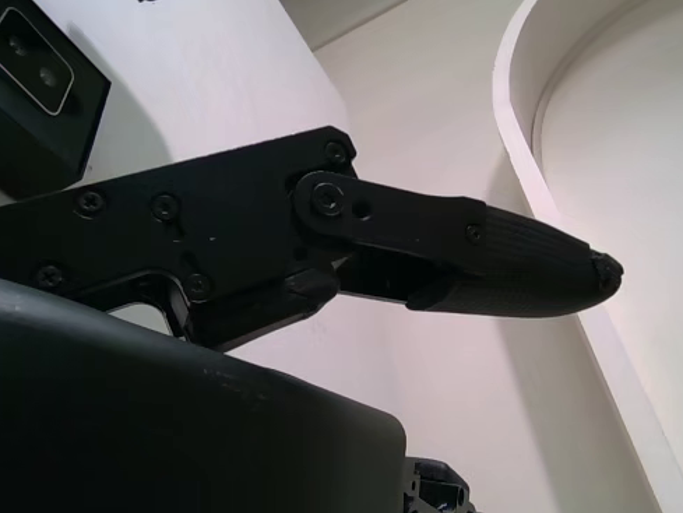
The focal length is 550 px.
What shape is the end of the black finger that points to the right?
Tapered and rounded
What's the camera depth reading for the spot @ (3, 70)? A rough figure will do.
0.25 m
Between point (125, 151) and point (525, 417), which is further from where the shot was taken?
point (525, 417)
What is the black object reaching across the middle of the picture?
It is a jointed robot gripper finger held together with screws.
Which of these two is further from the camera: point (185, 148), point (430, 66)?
point (430, 66)
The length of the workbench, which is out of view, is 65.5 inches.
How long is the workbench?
65.5 inches
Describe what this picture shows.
A black mechanical gripper finger stretches across the view in front of plain white surfaces, with a curved white rim on the right.
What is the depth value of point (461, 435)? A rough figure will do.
0.87 m
